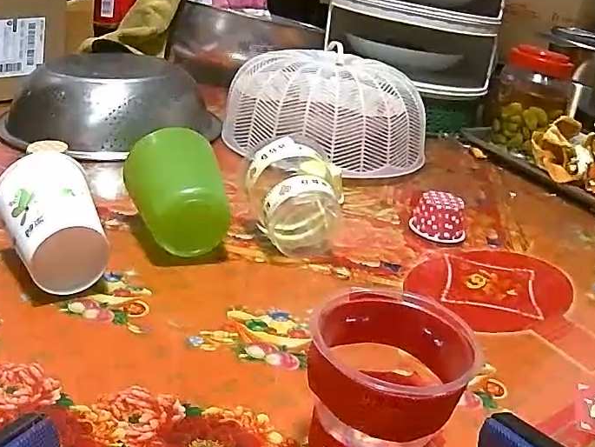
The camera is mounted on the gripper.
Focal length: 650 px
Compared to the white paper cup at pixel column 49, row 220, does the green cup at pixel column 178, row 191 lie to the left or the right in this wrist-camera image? right
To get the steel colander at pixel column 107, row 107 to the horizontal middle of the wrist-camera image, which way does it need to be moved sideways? right
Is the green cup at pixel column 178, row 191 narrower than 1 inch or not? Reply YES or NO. NO
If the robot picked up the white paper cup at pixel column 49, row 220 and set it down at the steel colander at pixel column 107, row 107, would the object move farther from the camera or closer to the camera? farther
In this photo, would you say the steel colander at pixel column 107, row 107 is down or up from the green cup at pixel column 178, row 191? up
